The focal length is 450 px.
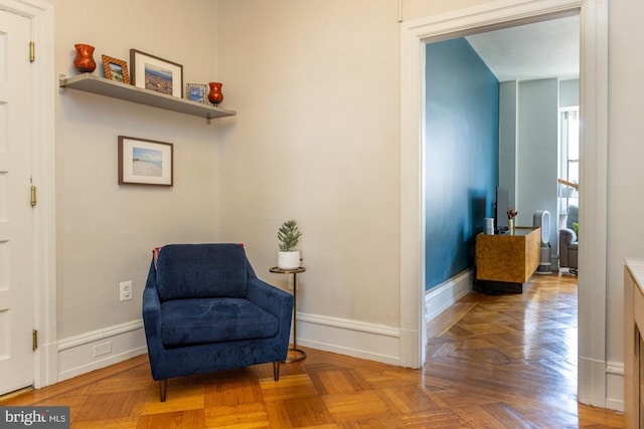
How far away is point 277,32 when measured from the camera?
3305 mm

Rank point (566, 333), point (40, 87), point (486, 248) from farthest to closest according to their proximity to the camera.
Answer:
point (486, 248)
point (566, 333)
point (40, 87)

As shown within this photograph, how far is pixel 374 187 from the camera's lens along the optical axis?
2.94 m

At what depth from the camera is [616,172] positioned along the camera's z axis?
225 centimetres

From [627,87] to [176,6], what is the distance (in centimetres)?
292

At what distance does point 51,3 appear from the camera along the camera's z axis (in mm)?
2514

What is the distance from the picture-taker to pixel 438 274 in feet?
13.9

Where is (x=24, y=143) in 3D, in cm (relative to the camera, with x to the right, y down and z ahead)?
(-160, -39, 243)

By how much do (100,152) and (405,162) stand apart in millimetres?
1900

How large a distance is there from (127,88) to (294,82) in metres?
1.13

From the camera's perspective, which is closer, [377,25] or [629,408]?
[629,408]

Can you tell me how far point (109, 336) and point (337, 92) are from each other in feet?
7.13

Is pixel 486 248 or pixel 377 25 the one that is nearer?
pixel 377 25

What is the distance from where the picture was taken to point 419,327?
2.82 m

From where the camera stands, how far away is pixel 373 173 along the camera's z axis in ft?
9.64

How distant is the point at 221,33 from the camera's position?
3590mm

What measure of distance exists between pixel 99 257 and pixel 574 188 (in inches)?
276

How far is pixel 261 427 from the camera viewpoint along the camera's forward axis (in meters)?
2.06

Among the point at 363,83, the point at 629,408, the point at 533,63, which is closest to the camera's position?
the point at 629,408

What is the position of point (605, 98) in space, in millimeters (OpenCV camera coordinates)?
(1408, -575, 2234)

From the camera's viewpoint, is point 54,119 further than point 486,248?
No

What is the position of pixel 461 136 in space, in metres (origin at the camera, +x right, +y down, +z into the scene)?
(1.54, -0.87, 4.97)

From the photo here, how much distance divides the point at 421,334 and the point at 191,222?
6.10ft
